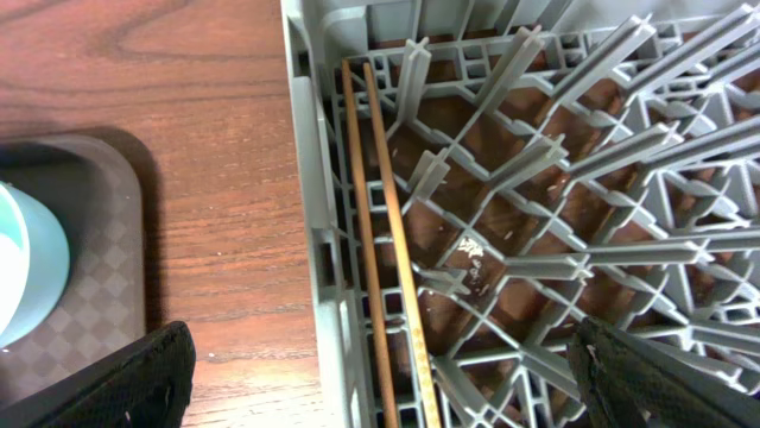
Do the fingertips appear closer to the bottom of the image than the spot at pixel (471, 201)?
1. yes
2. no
1
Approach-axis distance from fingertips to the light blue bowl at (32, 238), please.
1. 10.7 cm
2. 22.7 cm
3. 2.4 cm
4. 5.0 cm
1
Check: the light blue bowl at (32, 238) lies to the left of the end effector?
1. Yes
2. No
1
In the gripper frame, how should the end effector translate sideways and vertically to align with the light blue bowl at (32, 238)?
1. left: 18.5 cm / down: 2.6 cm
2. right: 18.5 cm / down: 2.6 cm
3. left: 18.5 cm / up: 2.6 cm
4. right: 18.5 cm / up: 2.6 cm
1
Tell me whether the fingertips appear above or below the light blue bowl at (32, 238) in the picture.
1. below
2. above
1
